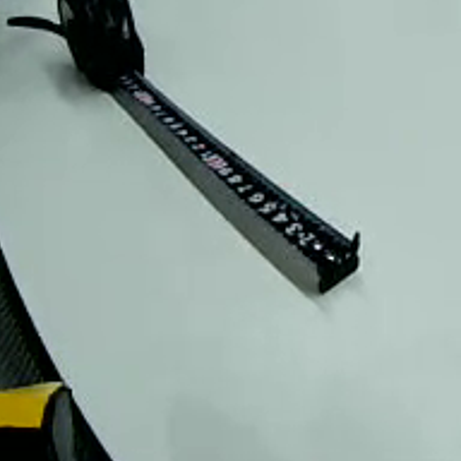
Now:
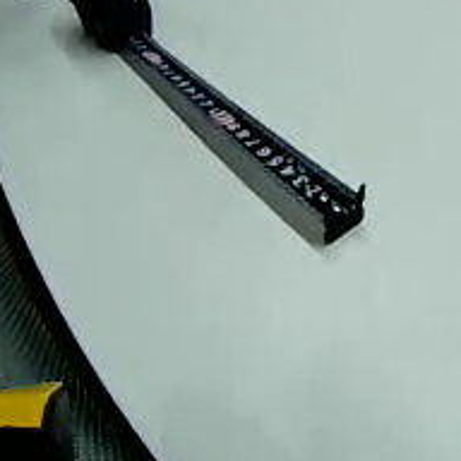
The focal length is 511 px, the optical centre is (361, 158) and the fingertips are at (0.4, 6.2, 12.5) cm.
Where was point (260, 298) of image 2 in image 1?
[253, 348]
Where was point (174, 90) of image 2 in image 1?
[165, 131]
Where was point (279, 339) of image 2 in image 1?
[273, 390]
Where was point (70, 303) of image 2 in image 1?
[61, 350]
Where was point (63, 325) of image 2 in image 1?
[55, 371]
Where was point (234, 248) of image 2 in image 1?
[226, 296]
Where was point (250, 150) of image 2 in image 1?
[242, 195]
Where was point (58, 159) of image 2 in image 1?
[49, 200]
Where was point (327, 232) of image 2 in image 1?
[321, 281]
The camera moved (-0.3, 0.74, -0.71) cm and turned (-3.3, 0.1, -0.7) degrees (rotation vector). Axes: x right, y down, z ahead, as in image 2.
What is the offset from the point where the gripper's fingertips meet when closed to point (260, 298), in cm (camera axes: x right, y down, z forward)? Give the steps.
In image 1: (253, 348)
Lens distortion: too large to triangulate
Estimated depth ≈ 21.5 cm
Right of the camera ≈ -4.4 cm
Down from the camera ≈ 6.2 cm
Offset = (right, down, depth) − fingertips = (-4.4, 6.2, 21.5) − (0.4, 6.2, 12.5) = (-4.8, 0.0, 9.0) cm
Would the fingertips close on that exact spot? no
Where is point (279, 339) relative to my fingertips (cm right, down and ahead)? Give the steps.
In image 1: (273, 390)
Lens distortion: too large to triangulate
Estimated depth ≈ 20.1 cm
Right of the camera ≈ -3.4 cm
Down from the camera ≈ 7.5 cm
Offset = (right, down, depth) − fingertips = (-3.4, 7.5, 20.1) − (0.4, 6.2, 12.5) = (-3.8, 1.3, 7.6) cm
Would the fingertips close on that exact spot? no
